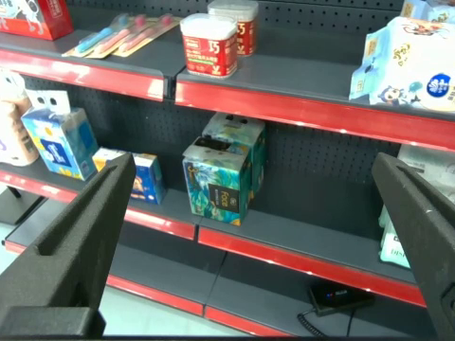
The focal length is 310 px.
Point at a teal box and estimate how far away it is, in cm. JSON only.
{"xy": [217, 160], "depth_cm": 65.2}
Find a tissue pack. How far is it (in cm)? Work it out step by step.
Position in the image: (453, 69)
Endpoints: (442, 111), (449, 23)
Size in the image = sqrt((449 - 442)^2 + (111 - 23)^2) = 88 px
Physical size ≈ 10.7 cm
Depth = focal length * physical size / size in the image = 310 * 10.7 / 88 = 37.7 cm
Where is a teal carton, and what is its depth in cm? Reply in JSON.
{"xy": [229, 128], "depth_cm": 73.5}
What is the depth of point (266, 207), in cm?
79.7
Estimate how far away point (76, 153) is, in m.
0.783
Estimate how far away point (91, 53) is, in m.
0.555
